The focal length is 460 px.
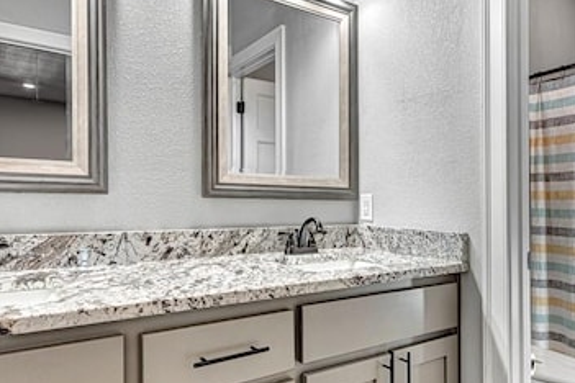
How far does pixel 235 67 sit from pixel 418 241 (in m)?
0.94

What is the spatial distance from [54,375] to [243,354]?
0.40 m

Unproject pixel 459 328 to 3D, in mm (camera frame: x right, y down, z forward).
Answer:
(590, 472, 1568)

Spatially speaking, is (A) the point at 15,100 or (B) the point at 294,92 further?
(B) the point at 294,92

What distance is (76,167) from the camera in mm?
1399

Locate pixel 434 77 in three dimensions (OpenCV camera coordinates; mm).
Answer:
(535, -411, 1683)

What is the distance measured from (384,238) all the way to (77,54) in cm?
127

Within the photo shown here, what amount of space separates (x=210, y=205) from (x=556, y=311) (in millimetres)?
2031

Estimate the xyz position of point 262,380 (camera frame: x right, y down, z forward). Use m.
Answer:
(-0.06, 0.46, 1.09)

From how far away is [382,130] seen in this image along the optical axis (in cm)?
190

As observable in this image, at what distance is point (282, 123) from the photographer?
1.87 meters

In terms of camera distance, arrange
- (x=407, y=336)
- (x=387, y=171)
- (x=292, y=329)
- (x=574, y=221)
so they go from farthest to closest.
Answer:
1. (x=574, y=221)
2. (x=387, y=171)
3. (x=407, y=336)
4. (x=292, y=329)

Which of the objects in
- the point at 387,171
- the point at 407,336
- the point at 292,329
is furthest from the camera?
the point at 387,171

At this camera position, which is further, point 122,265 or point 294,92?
point 294,92

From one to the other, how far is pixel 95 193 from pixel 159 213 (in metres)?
0.21

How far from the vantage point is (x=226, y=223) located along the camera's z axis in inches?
66.7

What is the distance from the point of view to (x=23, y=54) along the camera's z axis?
1.37 meters

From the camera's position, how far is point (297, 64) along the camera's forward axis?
192 cm

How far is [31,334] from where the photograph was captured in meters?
0.82

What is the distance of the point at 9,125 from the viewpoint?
4.38 feet

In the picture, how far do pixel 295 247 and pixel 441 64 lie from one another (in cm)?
85

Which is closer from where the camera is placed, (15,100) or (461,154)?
(15,100)

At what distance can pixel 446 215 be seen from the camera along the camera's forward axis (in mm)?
1638
